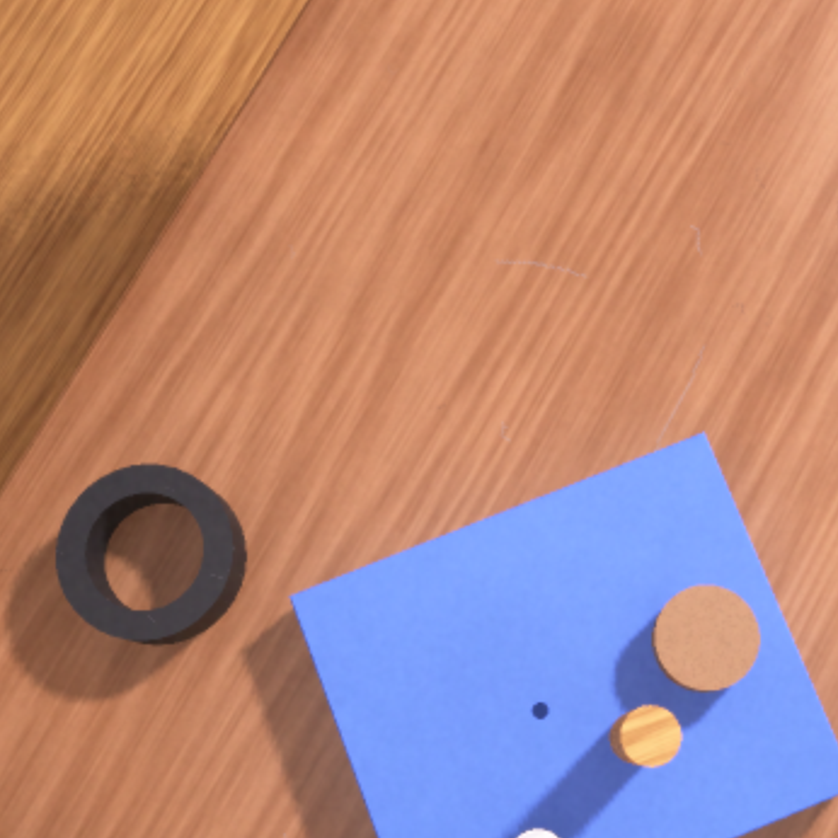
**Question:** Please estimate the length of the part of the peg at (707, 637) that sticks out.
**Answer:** about 0.013 m

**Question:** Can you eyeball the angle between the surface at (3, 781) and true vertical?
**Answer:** about 90°

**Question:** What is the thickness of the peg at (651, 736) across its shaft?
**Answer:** about 0.013 m

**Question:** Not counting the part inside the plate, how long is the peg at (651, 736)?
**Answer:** about 0.068 m

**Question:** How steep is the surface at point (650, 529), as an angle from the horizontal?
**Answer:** about 0°

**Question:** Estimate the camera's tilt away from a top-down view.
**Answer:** about 13°

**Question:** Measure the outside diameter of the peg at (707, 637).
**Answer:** about 0.027 m

